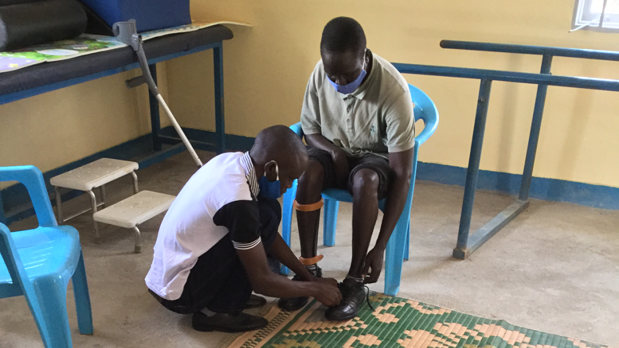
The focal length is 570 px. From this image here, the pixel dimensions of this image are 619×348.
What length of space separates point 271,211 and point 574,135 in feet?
6.79

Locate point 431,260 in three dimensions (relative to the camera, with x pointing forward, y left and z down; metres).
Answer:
(2.64, -0.57, 0.40)

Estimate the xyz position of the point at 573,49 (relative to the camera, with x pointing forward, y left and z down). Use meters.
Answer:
(2.86, -1.33, -0.63)

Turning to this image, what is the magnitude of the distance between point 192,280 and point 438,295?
1.02 meters

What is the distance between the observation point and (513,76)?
2.35 m

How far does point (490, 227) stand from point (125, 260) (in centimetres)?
179

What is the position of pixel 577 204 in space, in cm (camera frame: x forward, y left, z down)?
(331, -156, 18)

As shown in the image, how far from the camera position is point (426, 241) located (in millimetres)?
2832

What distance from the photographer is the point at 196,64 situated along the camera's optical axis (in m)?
3.95

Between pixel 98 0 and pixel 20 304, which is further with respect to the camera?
pixel 98 0

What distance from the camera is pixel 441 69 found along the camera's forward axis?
97.2 inches

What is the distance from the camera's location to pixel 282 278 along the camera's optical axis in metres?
1.93

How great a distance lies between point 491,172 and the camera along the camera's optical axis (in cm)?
347

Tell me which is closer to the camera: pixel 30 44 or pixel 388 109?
pixel 388 109

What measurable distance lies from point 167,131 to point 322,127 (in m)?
2.06

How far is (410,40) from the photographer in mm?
3404

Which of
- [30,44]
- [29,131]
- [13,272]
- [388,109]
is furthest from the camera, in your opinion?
[29,131]

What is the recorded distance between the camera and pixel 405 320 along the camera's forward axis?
215 centimetres

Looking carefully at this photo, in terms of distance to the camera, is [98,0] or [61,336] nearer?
[61,336]

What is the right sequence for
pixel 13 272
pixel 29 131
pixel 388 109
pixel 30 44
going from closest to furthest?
pixel 13 272
pixel 388 109
pixel 30 44
pixel 29 131

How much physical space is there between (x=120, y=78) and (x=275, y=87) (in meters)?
1.00

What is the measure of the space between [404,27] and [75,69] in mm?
1887

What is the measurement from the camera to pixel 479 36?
10.7 feet
